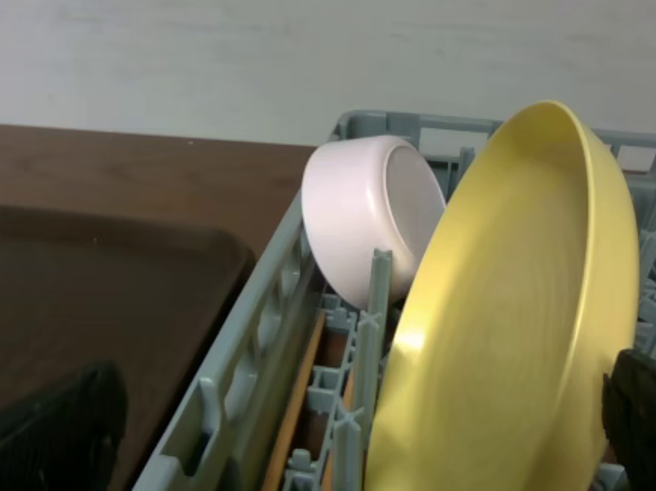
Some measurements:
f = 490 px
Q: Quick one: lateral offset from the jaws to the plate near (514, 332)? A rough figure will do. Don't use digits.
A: right seven centimetres
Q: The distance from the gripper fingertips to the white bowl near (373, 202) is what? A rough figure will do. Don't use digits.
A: nineteen centimetres
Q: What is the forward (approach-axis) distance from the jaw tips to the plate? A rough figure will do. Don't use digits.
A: ten centimetres
